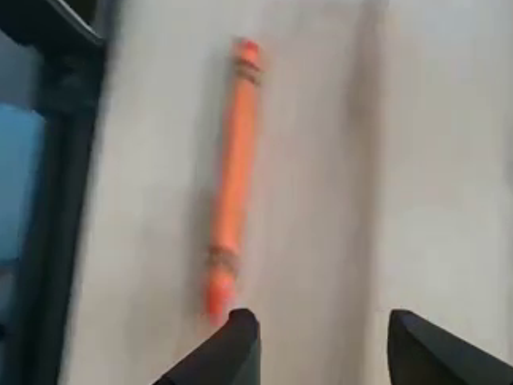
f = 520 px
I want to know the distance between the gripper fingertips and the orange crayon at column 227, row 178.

2.8in

